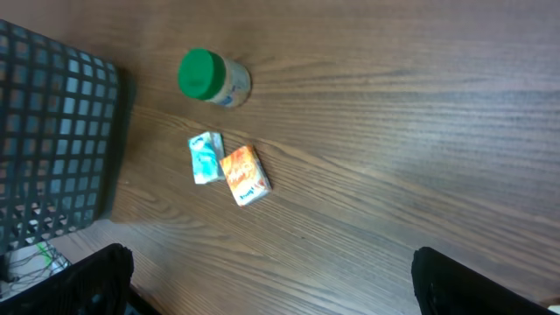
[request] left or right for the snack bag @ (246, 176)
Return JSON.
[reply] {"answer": "left"}
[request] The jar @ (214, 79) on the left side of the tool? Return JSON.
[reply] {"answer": true}
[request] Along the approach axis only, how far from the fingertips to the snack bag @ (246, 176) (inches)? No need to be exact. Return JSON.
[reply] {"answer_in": 11}
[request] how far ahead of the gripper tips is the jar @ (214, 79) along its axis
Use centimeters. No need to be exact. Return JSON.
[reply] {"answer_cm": 29}
